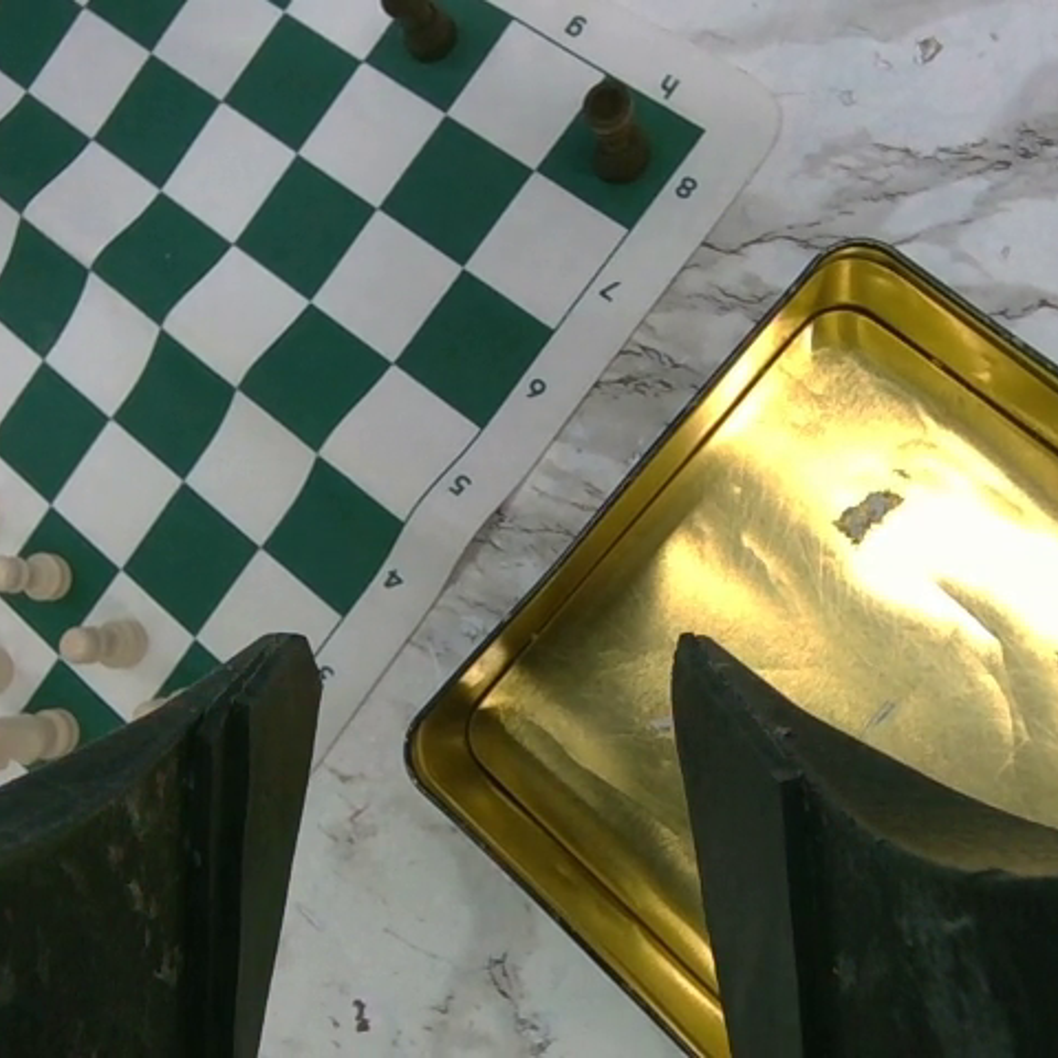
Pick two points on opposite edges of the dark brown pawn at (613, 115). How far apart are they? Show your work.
Actual size ≈ 3.1 cm
Edges: (606, 78), (626, 182)
Apparent size = √((626 − 606)² + (182 − 78)²) = 106 px
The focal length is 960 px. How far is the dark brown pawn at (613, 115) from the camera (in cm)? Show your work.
Depth = focal length × actual size ÷ apparent size = 960 × 3.1 ÷ 106 = 28.1 cm
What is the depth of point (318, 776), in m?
0.297
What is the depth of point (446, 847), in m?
0.284
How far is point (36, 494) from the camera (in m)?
0.330
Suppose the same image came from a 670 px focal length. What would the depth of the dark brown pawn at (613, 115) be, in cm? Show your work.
Depth = focal length × actual size ÷ apparent size = 670 × 3.1 ÷ 106 = 19.6 cm
